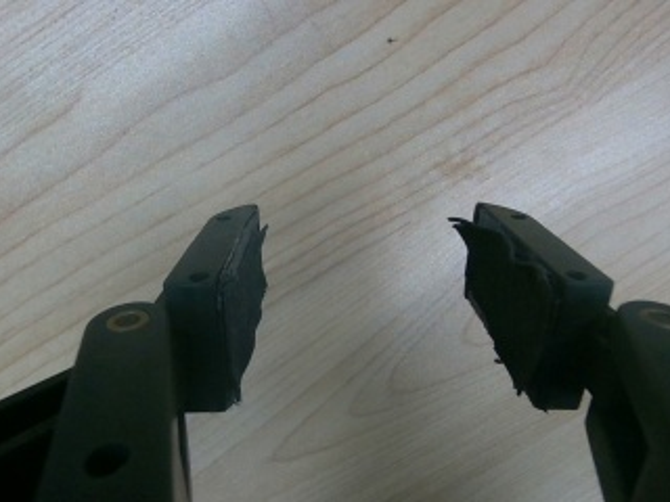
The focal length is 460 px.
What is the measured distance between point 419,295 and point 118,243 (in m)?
0.099

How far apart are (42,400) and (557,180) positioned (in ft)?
0.494

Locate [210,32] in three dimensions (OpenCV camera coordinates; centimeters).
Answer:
(-3.7, -6.5, 13.5)

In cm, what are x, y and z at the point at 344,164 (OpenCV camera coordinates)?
(0.3, -2.7, 14.4)

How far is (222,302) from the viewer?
7.6 centimetres

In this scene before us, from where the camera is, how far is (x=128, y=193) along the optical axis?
141mm

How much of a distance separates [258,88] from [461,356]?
0.111 meters

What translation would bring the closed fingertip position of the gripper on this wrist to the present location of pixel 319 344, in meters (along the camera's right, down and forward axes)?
(-0.010, 0.036, 0.045)

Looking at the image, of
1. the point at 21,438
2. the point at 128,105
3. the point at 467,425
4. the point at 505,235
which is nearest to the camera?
the point at 21,438

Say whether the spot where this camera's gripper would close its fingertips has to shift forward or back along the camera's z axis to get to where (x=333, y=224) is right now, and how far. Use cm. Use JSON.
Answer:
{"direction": "forward", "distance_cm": 3.9}

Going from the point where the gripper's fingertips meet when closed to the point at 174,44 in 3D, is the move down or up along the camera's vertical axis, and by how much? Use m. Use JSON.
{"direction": "up", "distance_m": 0.057}

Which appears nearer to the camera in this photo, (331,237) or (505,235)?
(505,235)

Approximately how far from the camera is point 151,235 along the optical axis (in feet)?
0.470

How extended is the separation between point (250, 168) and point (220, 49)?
3.6cm

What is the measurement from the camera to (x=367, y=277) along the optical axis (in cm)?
15.0

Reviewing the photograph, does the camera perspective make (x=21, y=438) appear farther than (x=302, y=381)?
No

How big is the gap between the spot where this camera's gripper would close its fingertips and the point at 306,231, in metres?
0.041

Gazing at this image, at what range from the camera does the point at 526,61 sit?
14.3cm

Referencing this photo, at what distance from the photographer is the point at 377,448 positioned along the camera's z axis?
0.525ft

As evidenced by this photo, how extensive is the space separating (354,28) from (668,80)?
0.104 meters

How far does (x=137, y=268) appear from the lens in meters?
0.145

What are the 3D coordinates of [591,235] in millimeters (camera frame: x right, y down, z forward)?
(87, -5, 154)

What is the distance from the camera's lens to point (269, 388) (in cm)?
15.4

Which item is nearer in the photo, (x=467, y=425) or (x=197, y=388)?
(x=197, y=388)

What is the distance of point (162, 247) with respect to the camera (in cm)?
14.4

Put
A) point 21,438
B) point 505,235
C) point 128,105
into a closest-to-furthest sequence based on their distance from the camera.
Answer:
point 21,438, point 505,235, point 128,105

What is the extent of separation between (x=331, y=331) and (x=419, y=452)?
2.19 inches
